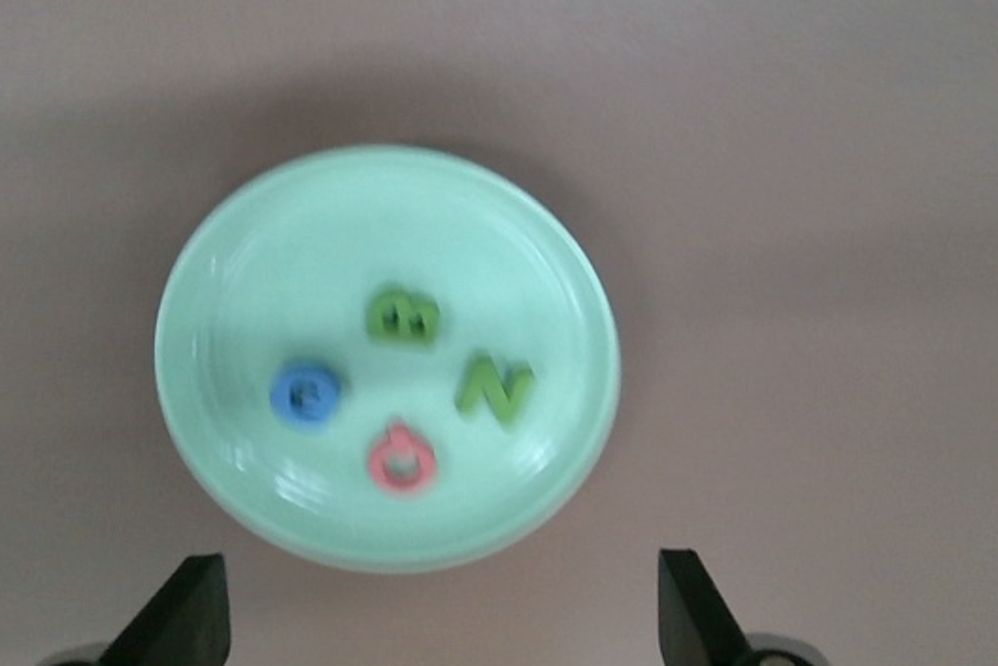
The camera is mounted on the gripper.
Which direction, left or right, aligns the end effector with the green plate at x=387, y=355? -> Looks like left.
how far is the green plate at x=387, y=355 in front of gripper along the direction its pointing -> 17.6 cm in the pointing direction.
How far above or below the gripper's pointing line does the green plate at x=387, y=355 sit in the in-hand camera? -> Move 1.3 cm up.
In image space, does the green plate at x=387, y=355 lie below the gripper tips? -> No.
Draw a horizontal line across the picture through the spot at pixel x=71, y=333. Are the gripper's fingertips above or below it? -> The gripper's fingertips appear below the spot at pixel x=71, y=333 in the picture.
